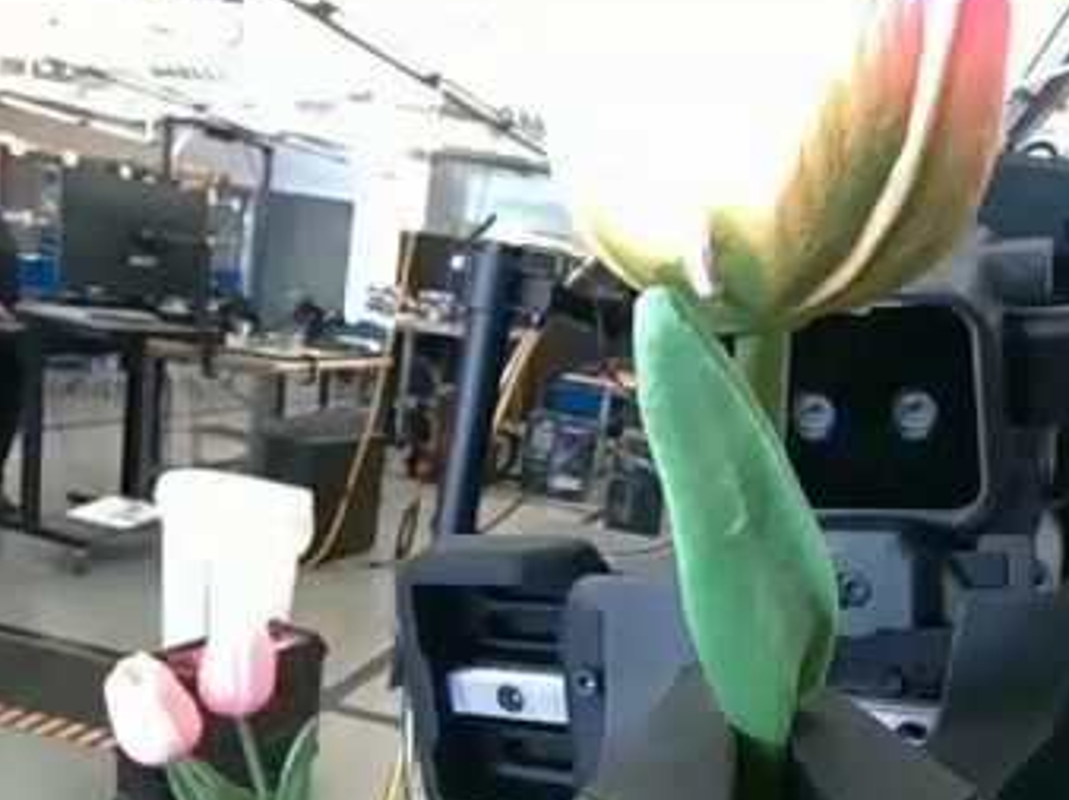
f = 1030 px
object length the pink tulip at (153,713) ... 48 mm
